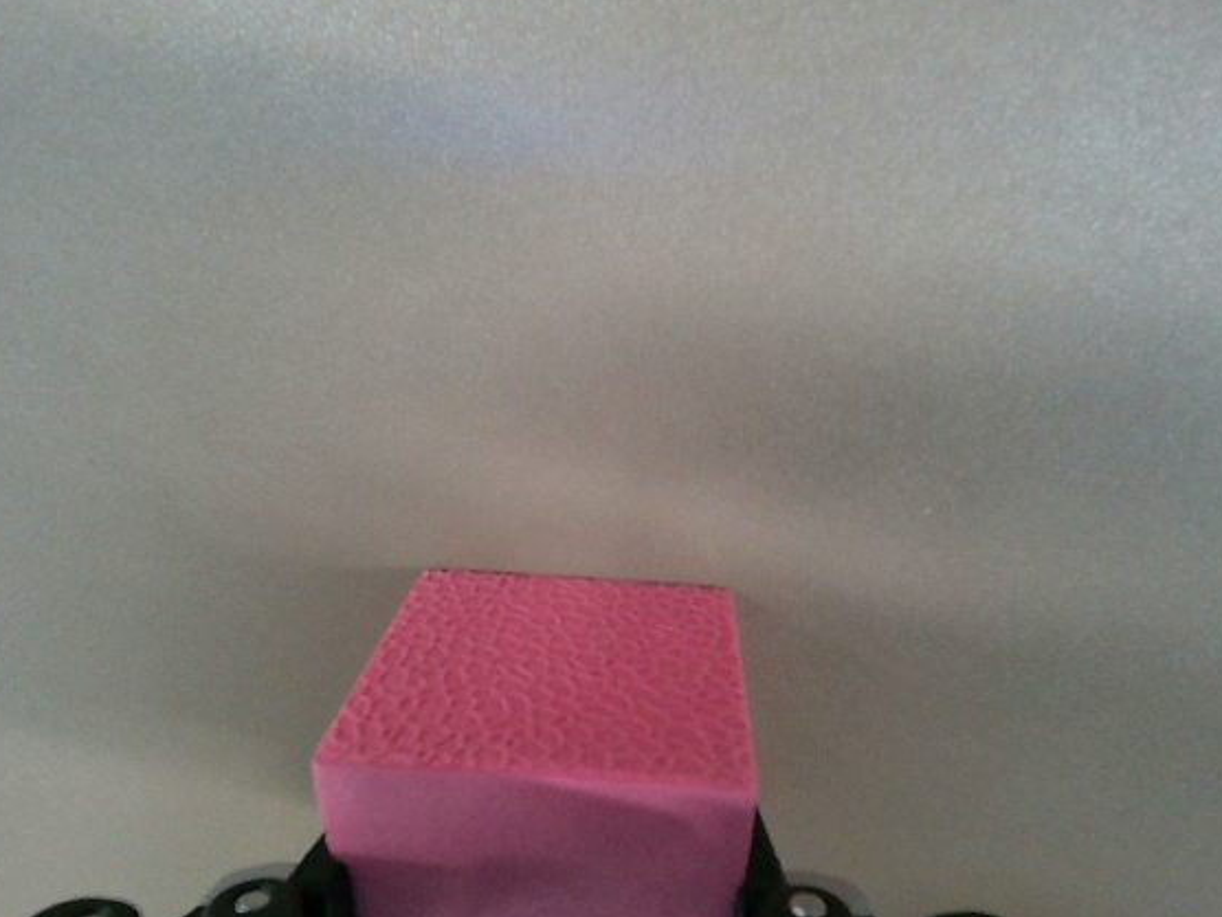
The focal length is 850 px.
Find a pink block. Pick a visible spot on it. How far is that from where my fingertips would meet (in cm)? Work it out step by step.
Where the fingertips would meet: pixel (555, 848), depth ~ 16.4 cm
Pink block: pixel (537, 786), depth ~ 11.2 cm
Forward = object depth - fingertip depth = 11.2 - 16.4 = -5.2 cm
Right of the fingertips ~ 0.1 cm
Down from the fingertips ~ -2.8 cm
Total distance = sqrt(forward**2 + right**2 + down**2) = sqrt((-5.2)**2 + 0.1**2 + (-2.8)**2) = 5.9 cm
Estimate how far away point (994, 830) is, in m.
0.182
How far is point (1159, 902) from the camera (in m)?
0.186
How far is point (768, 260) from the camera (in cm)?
13.9
